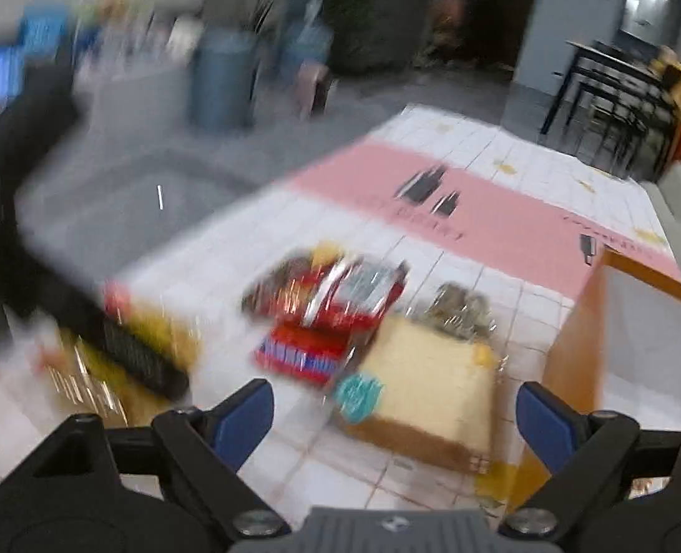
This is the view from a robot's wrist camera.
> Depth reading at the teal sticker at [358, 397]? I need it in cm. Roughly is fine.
29 cm
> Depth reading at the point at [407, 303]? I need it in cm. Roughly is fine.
42 cm
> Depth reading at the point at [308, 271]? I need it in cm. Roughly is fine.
41 cm
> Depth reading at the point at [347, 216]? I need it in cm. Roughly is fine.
55 cm
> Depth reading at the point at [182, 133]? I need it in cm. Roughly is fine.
178 cm
